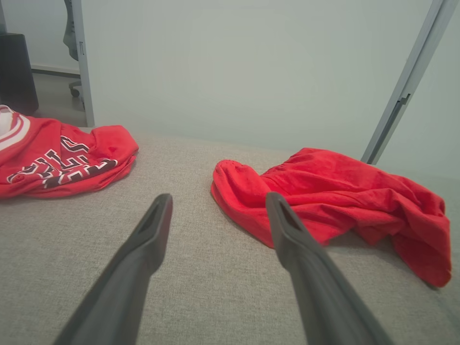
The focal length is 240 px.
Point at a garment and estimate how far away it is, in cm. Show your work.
Location: (343, 195)
Opposite edges: (213, 178), (448, 234)
Size in the image = √((448 - 213)² + (234 - 178)²) = 242 px
Actual size ≈ 24.7 cm
Distance from the camera = focal length · actual size / size in the image = 240 · 24.7 / 242 = 24.5 cm
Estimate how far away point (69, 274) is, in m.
0.201
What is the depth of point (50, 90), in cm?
205.0
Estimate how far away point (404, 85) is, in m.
0.702
